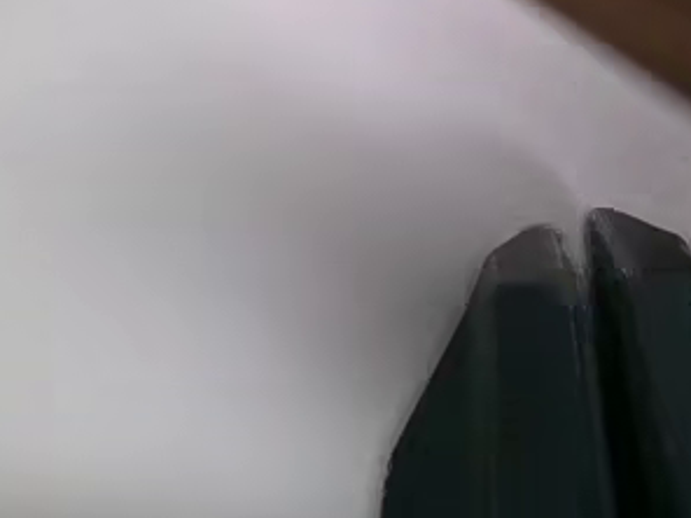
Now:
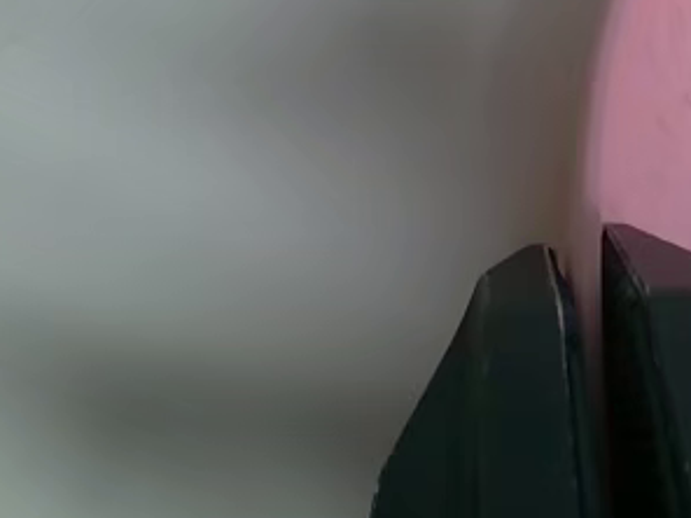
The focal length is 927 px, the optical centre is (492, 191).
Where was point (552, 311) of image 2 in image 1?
on the gripper
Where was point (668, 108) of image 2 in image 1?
out of view
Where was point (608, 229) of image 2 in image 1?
on the gripper
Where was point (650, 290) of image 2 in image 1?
on the gripper
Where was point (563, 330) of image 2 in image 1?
on the gripper
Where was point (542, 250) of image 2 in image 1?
on the gripper
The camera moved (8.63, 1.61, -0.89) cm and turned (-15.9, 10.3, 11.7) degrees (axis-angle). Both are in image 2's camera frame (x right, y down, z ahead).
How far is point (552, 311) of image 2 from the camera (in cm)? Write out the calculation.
Same point in image 1: it moves with the camera, so can't triangulate
Depth: about 7.6 cm
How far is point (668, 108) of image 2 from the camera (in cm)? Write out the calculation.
Same point in image 1: out of view, so can't triangulate
Depth: about 11.9 cm
